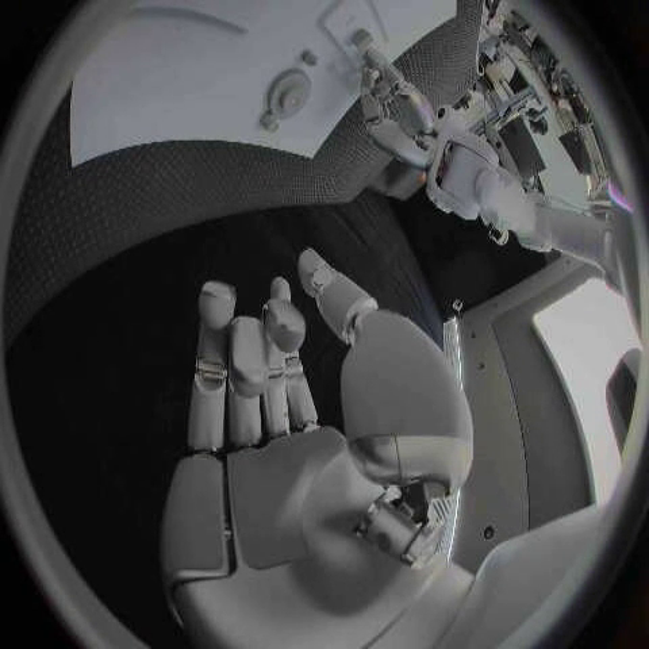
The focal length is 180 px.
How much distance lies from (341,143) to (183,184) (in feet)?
1.153

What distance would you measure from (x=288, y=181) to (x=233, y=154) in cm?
18.0

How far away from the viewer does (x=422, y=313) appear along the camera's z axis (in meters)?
2.187

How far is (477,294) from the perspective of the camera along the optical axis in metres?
2.346

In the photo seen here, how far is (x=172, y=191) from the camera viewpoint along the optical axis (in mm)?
172

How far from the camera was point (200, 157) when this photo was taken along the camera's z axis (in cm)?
16.9

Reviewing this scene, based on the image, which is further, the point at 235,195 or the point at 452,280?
the point at 452,280

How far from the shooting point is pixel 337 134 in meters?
0.313

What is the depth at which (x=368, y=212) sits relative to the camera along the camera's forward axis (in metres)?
1.791

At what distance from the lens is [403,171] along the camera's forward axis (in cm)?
118.5

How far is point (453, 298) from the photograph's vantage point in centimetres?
265.8

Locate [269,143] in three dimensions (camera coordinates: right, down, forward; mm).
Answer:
(-78, -227, 228)

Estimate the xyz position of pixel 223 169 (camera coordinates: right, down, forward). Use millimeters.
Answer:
(-145, -187, 216)

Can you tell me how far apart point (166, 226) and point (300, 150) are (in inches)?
10.24

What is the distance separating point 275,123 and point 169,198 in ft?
0.544

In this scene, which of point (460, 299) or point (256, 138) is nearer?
point (256, 138)

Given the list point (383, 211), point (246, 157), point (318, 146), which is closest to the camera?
point (246, 157)

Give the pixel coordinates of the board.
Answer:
(162, 81)
